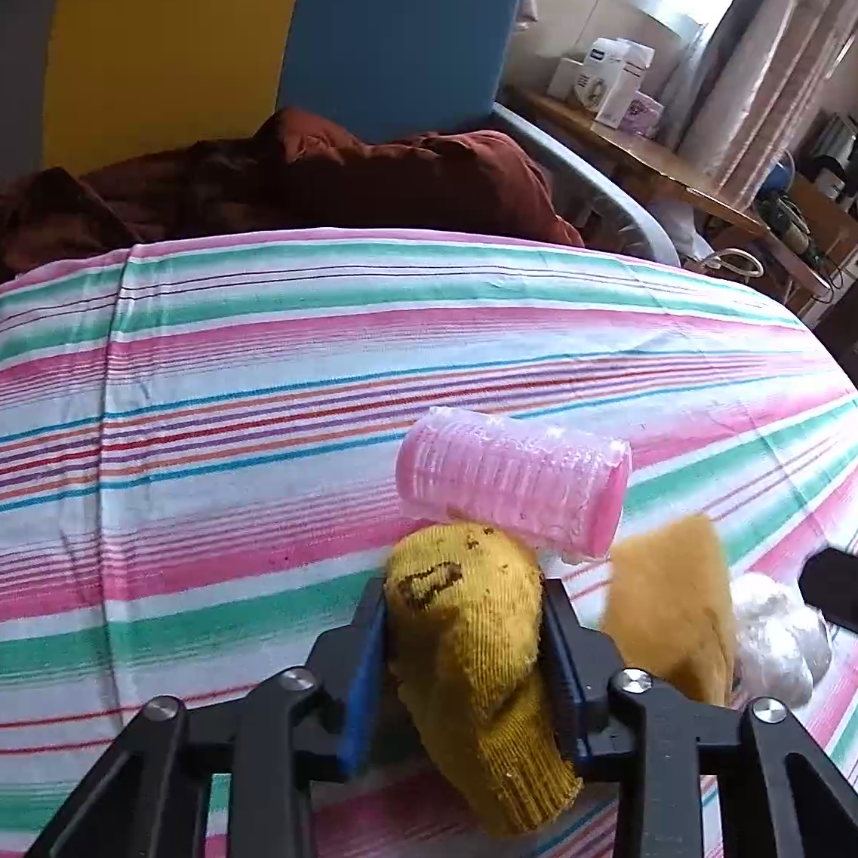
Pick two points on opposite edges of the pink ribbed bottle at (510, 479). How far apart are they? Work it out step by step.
Real size ~ 6.3 cm
Edge pixels: (398, 454), (621, 504)
Size in the image = sqrt((621 - 398)**2 + (504 - 454)**2) = 229 px
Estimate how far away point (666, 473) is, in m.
0.21
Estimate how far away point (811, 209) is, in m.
1.30
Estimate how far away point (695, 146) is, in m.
1.02
